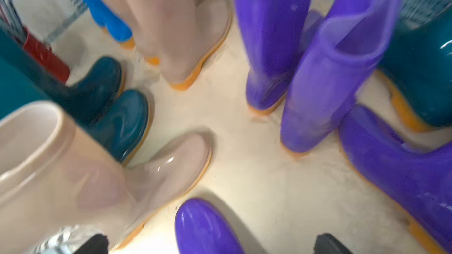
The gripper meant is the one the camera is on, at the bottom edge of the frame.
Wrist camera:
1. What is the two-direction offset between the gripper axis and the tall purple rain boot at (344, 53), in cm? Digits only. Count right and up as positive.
(8.9, 6.0)
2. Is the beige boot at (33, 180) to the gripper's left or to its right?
left
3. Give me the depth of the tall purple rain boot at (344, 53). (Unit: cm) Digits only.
15.1
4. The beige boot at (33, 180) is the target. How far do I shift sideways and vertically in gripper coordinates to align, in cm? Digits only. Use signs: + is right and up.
(-13.4, -2.2)
